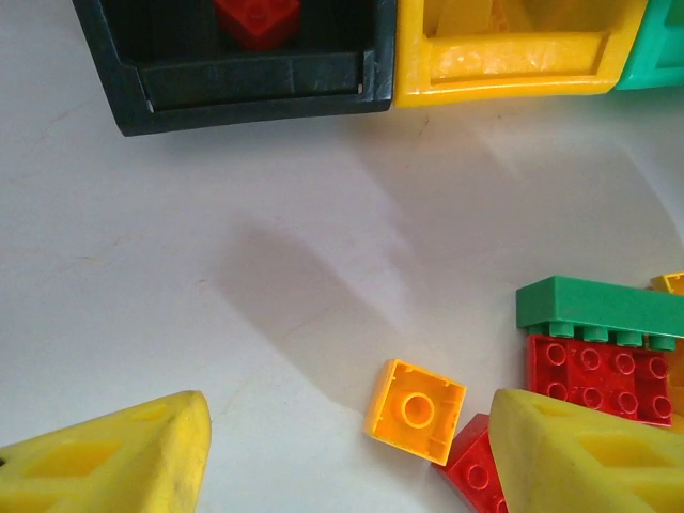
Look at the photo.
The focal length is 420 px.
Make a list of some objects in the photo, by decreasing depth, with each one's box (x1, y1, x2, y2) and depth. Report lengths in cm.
green toy block: [616, 0, 684, 90], 20.9 cm
red toy block: [214, 0, 300, 50], 20.6 cm
yellow plastic bin: [394, 0, 648, 107], 18.7 cm
red toy block: [528, 336, 672, 425], 18.1 cm
green toy block: [516, 276, 684, 351], 17.5 cm
orange toy block: [364, 359, 466, 465], 16.7 cm
black plastic bin: [73, 0, 397, 136], 16.7 cm
red toy block: [433, 414, 508, 513], 16.4 cm

